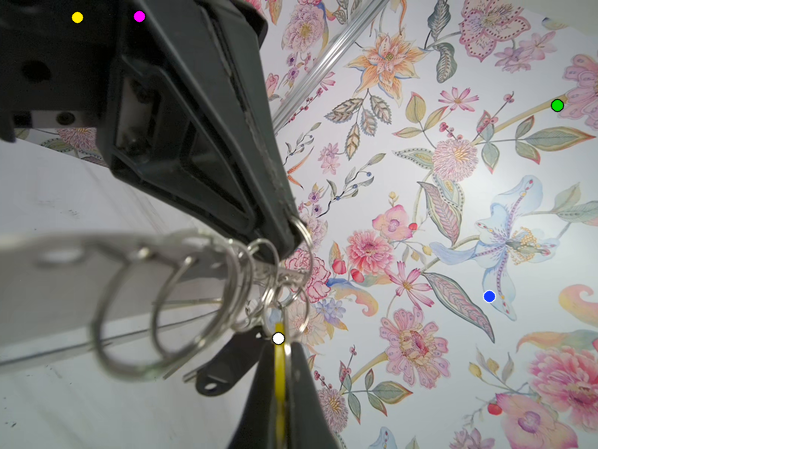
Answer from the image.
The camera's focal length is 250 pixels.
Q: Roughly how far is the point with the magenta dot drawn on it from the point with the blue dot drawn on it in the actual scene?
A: Around 68 centimeters, point to point.
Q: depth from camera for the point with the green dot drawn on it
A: It's 54 centimeters away.
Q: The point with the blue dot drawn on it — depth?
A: 55 centimeters or so.
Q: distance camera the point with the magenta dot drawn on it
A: The camera is 6 centimeters from the point with the magenta dot drawn on it.
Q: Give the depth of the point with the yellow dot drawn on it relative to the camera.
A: I'd estimate 6 centimeters.
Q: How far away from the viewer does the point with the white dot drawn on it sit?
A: The depth is 9 centimeters.
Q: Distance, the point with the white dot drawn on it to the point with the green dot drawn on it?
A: Straight line: 75 centimeters.
